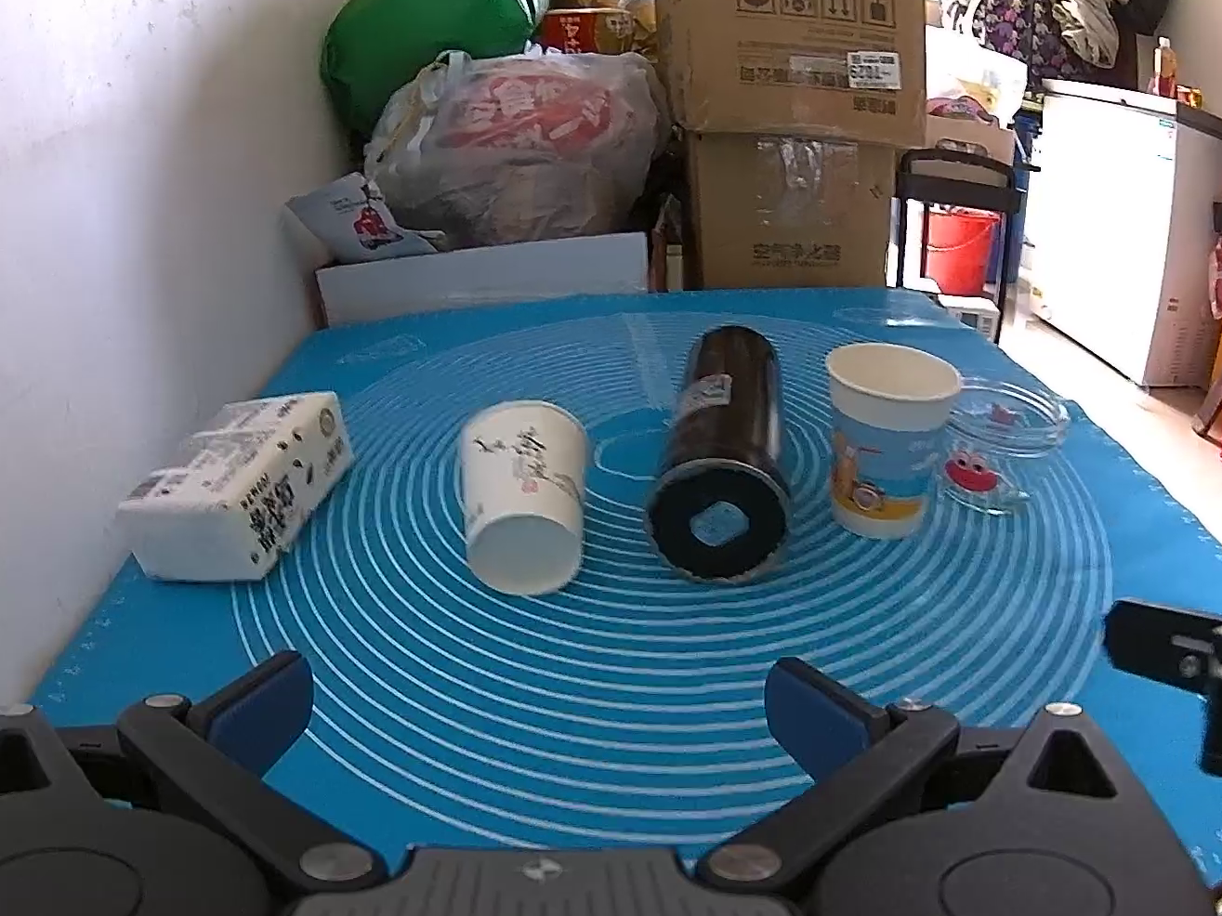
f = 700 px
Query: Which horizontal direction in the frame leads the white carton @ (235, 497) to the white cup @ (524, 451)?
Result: Right
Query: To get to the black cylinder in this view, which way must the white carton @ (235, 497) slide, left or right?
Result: Right
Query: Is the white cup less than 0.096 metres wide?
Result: Yes
